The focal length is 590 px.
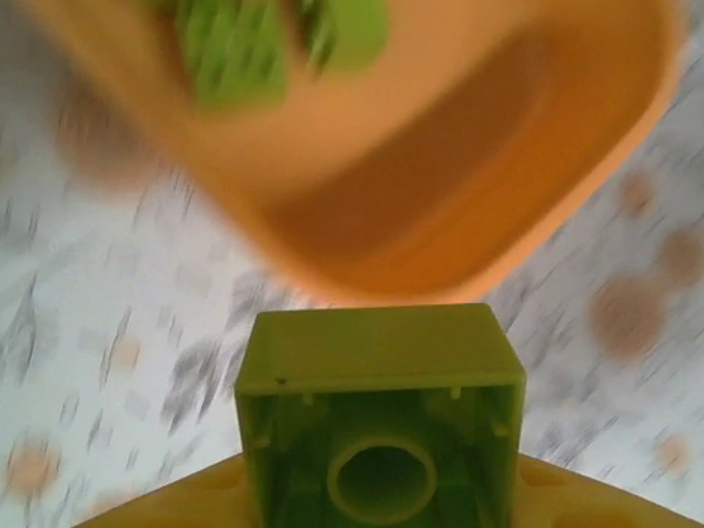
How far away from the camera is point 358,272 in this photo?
8.59 inches

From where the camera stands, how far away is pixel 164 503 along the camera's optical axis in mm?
75

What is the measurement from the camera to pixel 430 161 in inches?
9.04

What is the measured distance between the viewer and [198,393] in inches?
8.37

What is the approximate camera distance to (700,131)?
26.4 centimetres

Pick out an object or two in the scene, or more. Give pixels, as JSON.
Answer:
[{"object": "light green lego", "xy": [380, 447]}]

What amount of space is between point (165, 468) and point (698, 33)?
0.29 meters

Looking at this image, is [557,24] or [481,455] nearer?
[481,455]

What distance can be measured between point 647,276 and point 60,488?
249 mm

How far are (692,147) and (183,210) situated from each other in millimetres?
226

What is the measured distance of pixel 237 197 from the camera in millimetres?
212

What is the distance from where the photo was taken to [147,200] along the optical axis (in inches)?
8.23

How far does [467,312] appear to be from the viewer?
0.271 feet

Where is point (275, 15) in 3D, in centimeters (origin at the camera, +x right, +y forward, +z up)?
(-2.6, 19.7, 8.3)

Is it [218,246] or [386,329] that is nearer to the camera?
[386,329]

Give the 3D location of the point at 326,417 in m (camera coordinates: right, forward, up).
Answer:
(-0.003, 0.078, -0.020)

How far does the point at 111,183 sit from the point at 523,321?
0.17m
